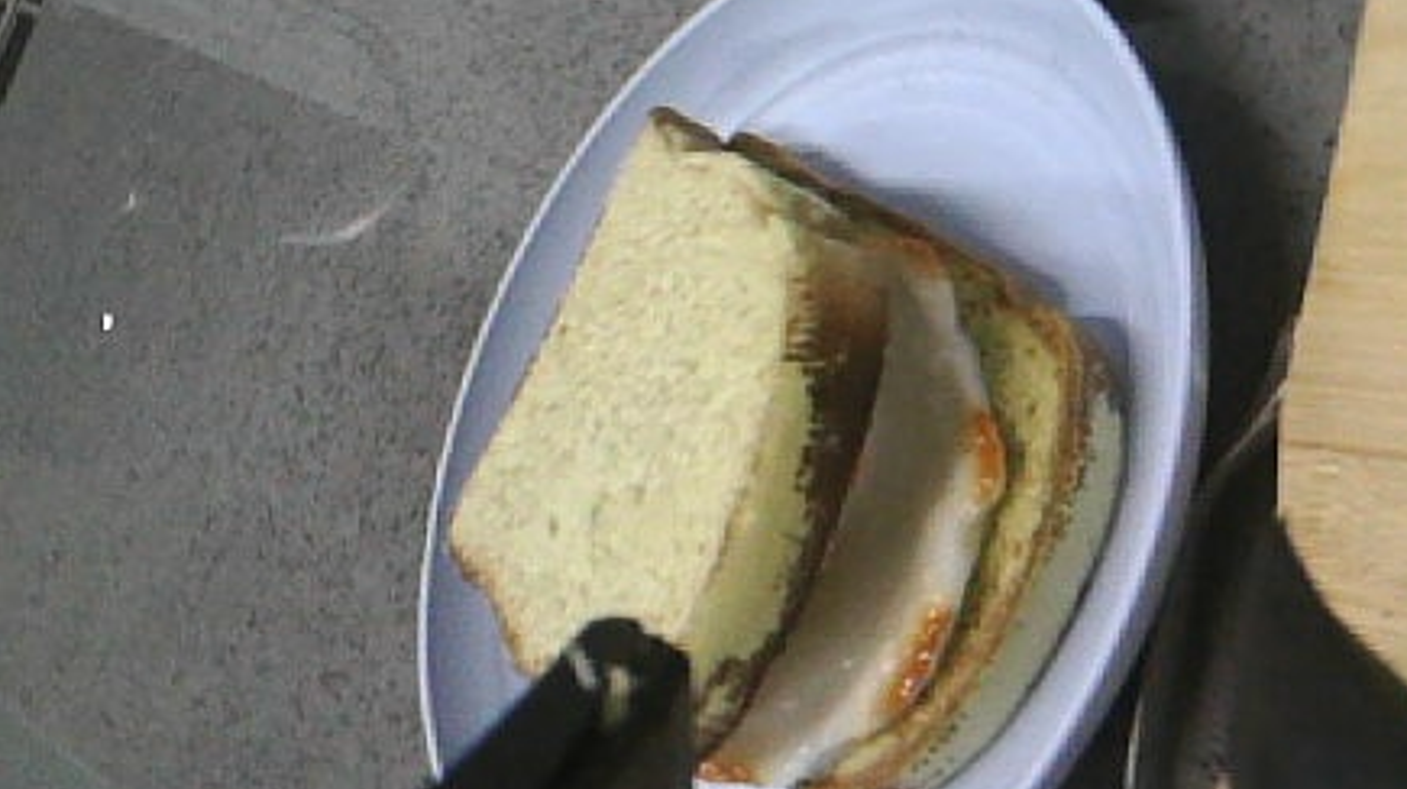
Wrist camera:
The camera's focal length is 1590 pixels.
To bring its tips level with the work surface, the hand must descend 5.6 inches.
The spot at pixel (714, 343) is 2.5 inches above the work surface.
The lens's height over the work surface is 9.2 inches.
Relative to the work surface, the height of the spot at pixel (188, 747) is 0.0 inches.
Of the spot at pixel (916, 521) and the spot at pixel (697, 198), the spot at pixel (916, 521) is lower.
